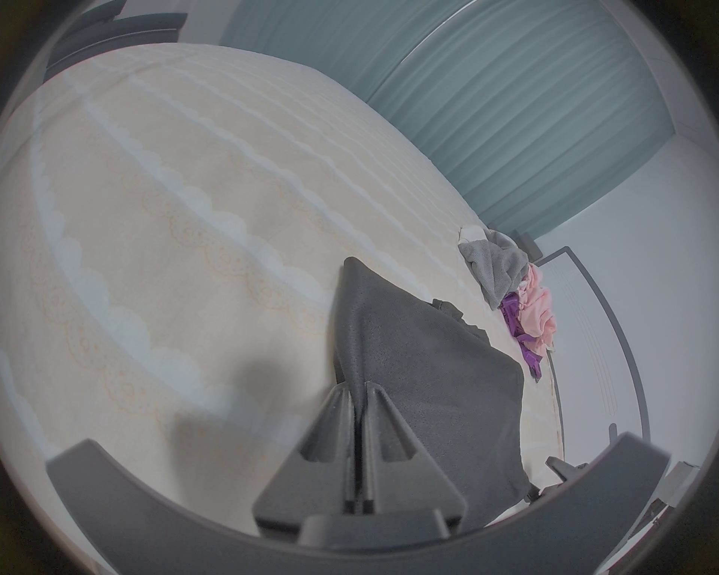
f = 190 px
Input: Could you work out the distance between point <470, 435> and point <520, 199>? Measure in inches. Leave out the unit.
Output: 69.0
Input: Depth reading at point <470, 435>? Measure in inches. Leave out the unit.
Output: 4.9
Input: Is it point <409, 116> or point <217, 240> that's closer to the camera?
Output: point <217, 240>
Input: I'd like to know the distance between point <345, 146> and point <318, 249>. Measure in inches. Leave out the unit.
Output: 8.9
